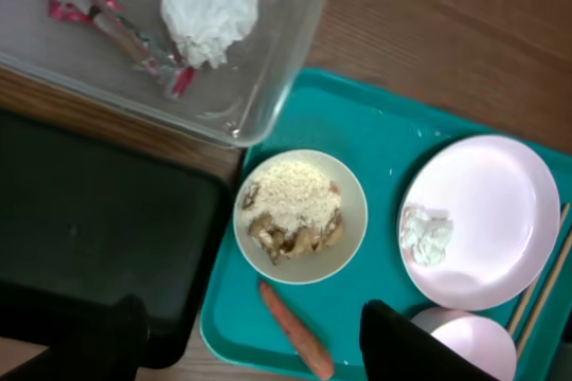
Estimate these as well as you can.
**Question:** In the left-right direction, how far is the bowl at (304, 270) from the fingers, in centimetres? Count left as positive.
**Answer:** -4.5

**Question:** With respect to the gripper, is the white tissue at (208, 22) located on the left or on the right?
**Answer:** left

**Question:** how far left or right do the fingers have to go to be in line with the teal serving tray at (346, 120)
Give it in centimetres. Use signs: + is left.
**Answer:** -9.0

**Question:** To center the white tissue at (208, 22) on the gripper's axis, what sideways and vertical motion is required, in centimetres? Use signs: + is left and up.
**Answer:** [3.9, 7.3]

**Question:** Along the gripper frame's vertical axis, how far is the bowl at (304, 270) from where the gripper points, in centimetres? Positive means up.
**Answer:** -13.4

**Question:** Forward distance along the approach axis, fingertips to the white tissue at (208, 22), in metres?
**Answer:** 0.240

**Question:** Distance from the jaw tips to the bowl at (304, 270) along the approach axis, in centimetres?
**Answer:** 18.4

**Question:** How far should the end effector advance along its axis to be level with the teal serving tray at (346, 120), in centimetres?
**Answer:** 26.7

